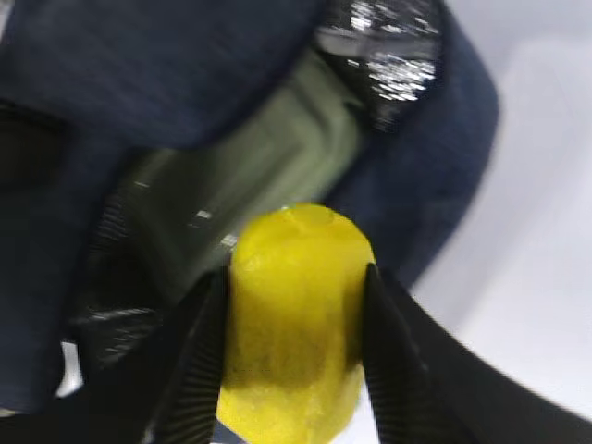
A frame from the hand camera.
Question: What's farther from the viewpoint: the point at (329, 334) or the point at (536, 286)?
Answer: The point at (536, 286).

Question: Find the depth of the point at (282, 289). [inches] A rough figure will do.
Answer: ~4 inches.

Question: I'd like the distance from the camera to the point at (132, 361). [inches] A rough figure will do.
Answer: ~3 inches.

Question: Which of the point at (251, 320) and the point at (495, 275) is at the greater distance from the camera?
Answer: The point at (495, 275).

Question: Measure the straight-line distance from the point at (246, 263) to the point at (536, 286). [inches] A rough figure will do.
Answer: ~7 inches.

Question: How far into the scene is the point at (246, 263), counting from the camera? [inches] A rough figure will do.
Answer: ~4 inches.

